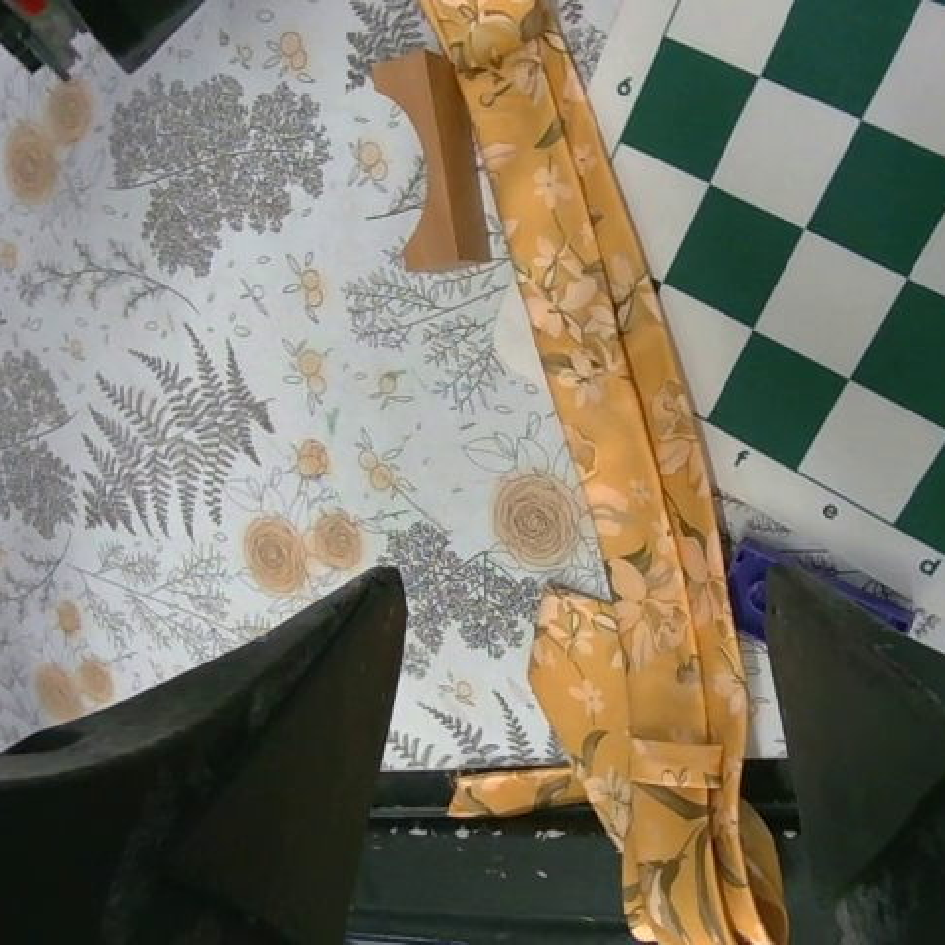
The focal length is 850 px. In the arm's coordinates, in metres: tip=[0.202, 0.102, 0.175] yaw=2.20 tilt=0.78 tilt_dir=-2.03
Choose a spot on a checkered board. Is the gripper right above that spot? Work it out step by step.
Checkered board: pixel (841, 132)
Spot straight below the gripper: (787, 444)
Gap right in the picture: about 0.014 m
Gap up in the picture: about 0.104 m
Picture right, in the arm's axes = (cos(yaw), sin(yaw)) = (cos(2.20), sin(2.20)) = (-0.589, 0.808)
Picture up, in the arm's axes = (-sin(yaw), cos(yaw)) = (-0.808, -0.589)
Move = gap right * picture right + gap up * picture up = 0.014 * (-0.589, 0.808) + 0.104 * (-0.808, -0.589) = (-0.092, -0.050) m
New position = tip + move = (0.202, 0.102) + (-0.092, -0.050) = (0.110, 0.052) m
Distance to move = sqrt((-0.092)^2 + (-0.050)^2) = 0.105 m
Lined up (within 0.02 m)? 0.105 >= 0.02, so no
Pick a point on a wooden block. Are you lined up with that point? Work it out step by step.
Wooden block: pixel (447, 245)
Spot straight below the gripper: (787, 444)
Gap right in the picture: about -0.123 m
Gap up in the picture: about 0.071 m
Picture right, in the arm's axes = (cos(yaw), sin(yaw)) = (cos(2.20), sin(2.20)) = (-0.589, 0.808)
Picture up, in the arm's axes = (-sin(yaw), cos(yaw)) = (-0.808, -0.589)
Move = gap right * picture right + gap up * picture up = -0.123 * (-0.589, 0.808) + 0.071 * (-0.808, -0.589) = (0.015, -0.141) m
New position = tip + move = (0.202, 0.102) + (0.015, -0.141) = (0.217, -0.039) m
Distance to move = sqrt(0.015^2 + (-0.141)^2) = 0.142 m
Lined up (within 0.02 m)? 0.142 >= 0.02, so no
